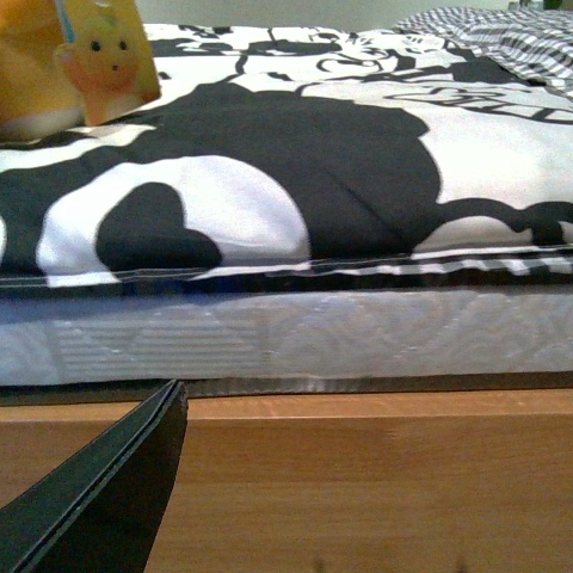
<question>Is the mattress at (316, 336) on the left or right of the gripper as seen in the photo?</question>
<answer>Left.</answer>
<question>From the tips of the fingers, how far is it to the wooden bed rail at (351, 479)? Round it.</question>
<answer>About 0.19 metres.</answer>
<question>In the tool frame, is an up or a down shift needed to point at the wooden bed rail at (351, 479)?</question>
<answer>Down.</answer>
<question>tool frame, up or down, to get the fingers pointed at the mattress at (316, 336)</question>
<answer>Down.</answer>
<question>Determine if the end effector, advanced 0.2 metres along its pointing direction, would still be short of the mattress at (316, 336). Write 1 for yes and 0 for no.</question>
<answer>0</answer>
